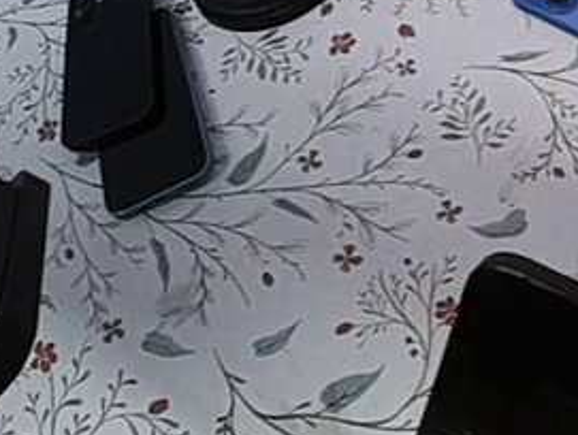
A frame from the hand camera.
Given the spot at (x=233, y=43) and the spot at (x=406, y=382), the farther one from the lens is the spot at (x=233, y=43).
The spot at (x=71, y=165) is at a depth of 45.1 cm.
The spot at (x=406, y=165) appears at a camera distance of 37.0 cm.
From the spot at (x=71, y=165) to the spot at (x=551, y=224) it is 29.2 cm.
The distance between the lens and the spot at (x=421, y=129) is 37.7 cm.
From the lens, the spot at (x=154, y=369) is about 36.5 cm away.
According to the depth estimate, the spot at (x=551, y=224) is 33.0 cm from the camera.
